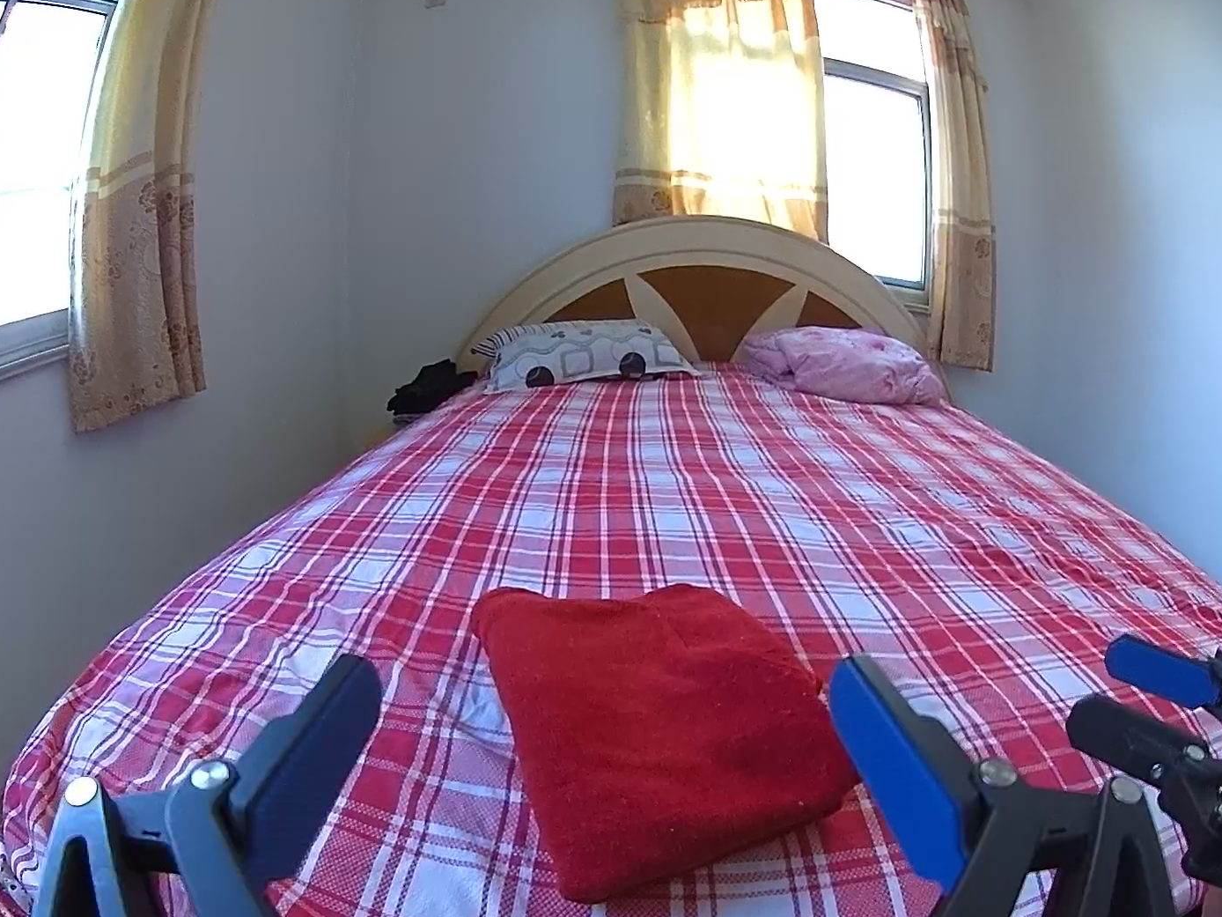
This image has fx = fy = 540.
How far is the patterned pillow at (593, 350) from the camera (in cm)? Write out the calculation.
Physical size ≈ 53.3 cm
Edges: (491, 360), (673, 343)
Apparent size = sqrt((673 - 491)^2 + (360 - 343)^2) = 183 px
Depth = focal length * physical size / apparent size = 540 * 53.3 / 183 = 157.3 cm
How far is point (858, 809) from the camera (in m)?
0.265
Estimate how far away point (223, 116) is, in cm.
98.7
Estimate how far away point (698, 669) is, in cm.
33.3
